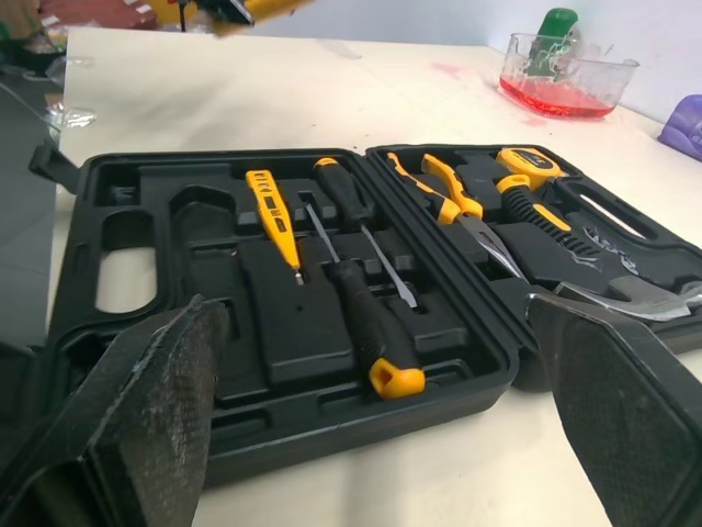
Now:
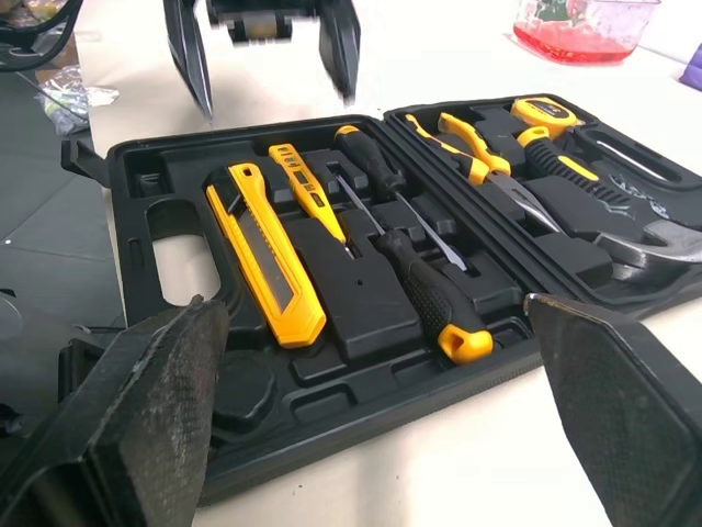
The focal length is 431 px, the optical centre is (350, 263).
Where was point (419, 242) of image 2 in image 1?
[374, 274]
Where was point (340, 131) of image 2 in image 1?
[319, 162]
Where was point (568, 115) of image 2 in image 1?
[552, 167]
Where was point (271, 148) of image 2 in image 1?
[248, 173]
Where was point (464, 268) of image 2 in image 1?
[414, 304]
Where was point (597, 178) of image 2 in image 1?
[569, 228]
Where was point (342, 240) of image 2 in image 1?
[295, 266]
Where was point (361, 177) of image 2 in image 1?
[330, 207]
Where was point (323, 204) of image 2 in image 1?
[284, 230]
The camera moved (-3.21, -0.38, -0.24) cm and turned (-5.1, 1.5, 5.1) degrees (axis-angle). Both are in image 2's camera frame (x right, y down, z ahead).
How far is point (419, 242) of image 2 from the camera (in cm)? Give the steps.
Match in image 1: (374, 274)
Lens distortion: small
With the camera's turn undone = (374, 274) rotated by (5.1, -1.5, -5.1) degrees = (362, 234)
Disparity in x = 362 - 419 = -57 px
Pixels from centre = 362 - 350 = 12 px
Depth = (focal length * move right - pixels from centre * move ahead) / disparity = (431 * (-3.21) - 12 * (-0.24)) / (-57) = (-1383.51 - (-2.88)) / (-57) = -1380.63 / (-57) = 24.2 cm
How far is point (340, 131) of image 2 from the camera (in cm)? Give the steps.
Match in image 1: (319, 162)
Lens distortion: small
With the camera's turn undone = (319, 162) rotated by (5.1, -1.5, -5.1) degrees = (296, 124)
Disparity in x = 296 - 340 = -44 px
Pixels from centre = 296 - 350 = -54 px
Depth = (focal length * move right - pixels from centre * move ahead) / disparity = (431 * (-3.21) - (-54) * (-0.24)) / (-44) = (-1383.51 - 12.96) / (-44) = -1396.47 / (-44) = 31.7 cm
